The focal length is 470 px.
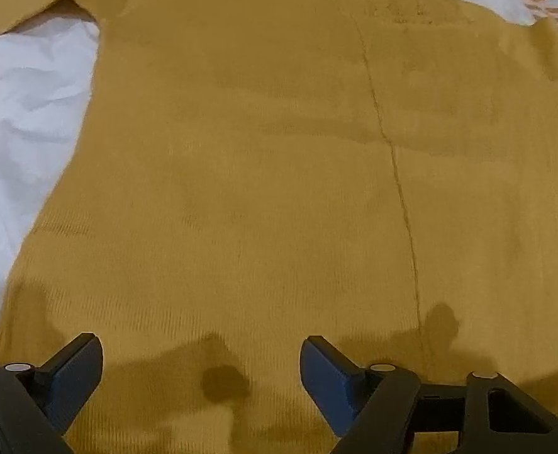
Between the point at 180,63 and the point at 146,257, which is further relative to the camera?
the point at 180,63

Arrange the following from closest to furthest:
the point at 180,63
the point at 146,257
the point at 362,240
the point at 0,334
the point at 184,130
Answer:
the point at 0,334 < the point at 146,257 < the point at 362,240 < the point at 184,130 < the point at 180,63

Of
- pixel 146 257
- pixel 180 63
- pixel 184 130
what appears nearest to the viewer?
pixel 146 257

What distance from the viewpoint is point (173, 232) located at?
0.248 metres

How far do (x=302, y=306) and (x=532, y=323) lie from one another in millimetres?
145

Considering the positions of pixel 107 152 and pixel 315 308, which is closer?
pixel 315 308

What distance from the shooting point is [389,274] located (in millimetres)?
254

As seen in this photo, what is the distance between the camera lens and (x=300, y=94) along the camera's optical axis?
331 mm

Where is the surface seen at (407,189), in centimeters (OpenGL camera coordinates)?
(8.2, 2.4, -29.3)

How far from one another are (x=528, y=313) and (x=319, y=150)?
0.550 feet

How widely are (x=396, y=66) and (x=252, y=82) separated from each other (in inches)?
4.96

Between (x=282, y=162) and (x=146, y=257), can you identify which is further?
(x=282, y=162)

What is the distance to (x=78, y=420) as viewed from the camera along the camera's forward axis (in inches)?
7.25

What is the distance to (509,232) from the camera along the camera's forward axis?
11.32 inches

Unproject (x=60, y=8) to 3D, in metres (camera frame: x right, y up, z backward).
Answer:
(-0.186, 0.197, -0.352)

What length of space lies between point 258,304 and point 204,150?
0.349 ft

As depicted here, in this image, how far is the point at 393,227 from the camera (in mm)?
273

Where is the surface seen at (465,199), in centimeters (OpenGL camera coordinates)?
(12.5, 1.9, -29.6)

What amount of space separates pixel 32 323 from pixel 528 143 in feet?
1.231

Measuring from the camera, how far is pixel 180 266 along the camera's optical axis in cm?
23.7

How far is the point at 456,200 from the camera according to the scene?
294 mm

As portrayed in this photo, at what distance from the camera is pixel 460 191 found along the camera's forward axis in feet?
0.984

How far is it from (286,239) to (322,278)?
30 mm
